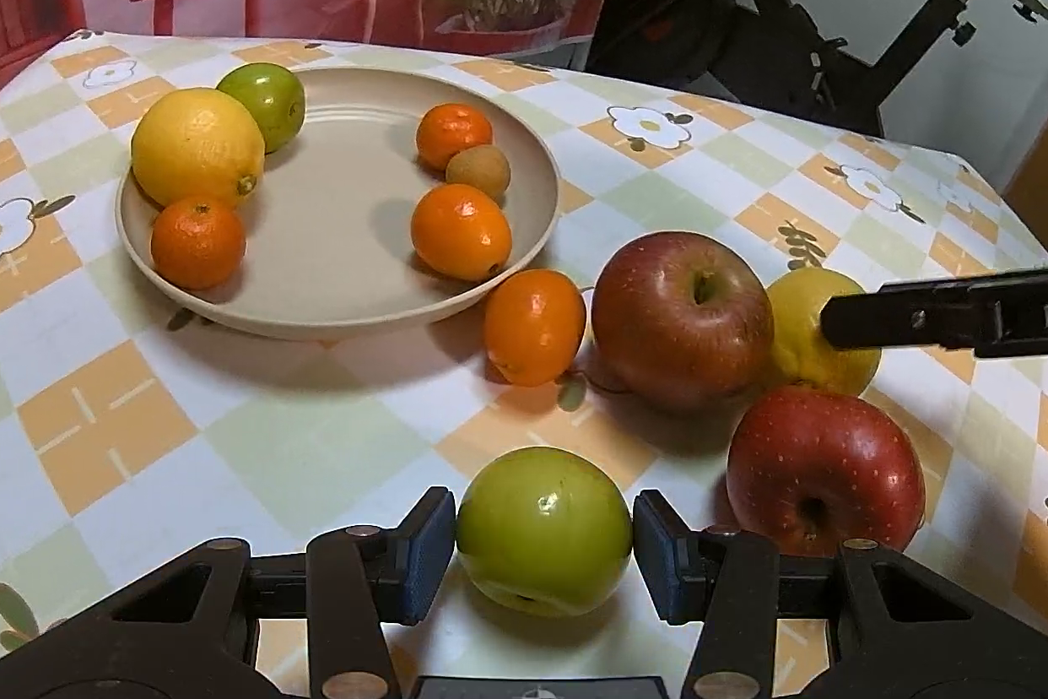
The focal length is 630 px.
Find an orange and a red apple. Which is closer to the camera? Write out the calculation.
Orange: at (534, 325), depth ≈ 21.1 cm
Red apple: at (822, 468), depth ≈ 17.6 cm
Compare the depths: 17.6 < 21.1
Closer to the camera: red apple
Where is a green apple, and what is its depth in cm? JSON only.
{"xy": [544, 529], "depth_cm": 13.6}
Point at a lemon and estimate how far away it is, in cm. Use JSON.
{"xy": [199, 146], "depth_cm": 21.6}
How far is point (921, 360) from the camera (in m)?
0.294
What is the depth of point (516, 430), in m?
0.219
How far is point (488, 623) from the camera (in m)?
0.171
